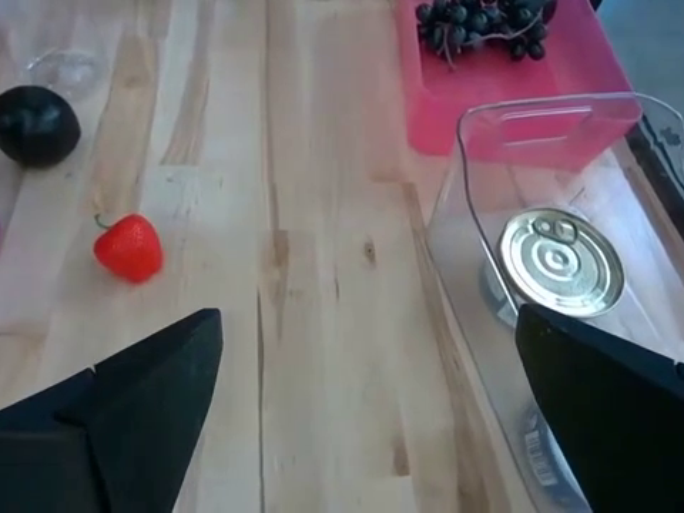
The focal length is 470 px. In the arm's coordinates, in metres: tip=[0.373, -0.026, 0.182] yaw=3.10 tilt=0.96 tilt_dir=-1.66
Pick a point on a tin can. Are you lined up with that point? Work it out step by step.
Tin can: at (559, 262)
Spot straight below the gripper: (330, 469)
Error right in the image ≈ 0.150 m
Error up in the image ≈ 0.124 m
Image right, in the arm's axes = (cos(yaw), sin(yaw)) = (cos(3.10), sin(3.10)) = (-0.999, 0.042)
Image up, in the arm's axes = (-sin(yaw), cos(yaw)) = (-0.042, -0.999)
Move = error right × image right + error up × image up = 0.150 × (-0.999, 0.042) + 0.124 × (-0.042, -0.999) = (-0.155, -0.118) m
Target = tip + move = (0.373, -0.026) + (-0.155, -0.118) = (0.218, -0.144) m
Distance to move = √((-0.155)² + (-0.118)²) = 0.195 m
Lined up (within 0.02 m)? 0.195 ≥ 0.02, so no
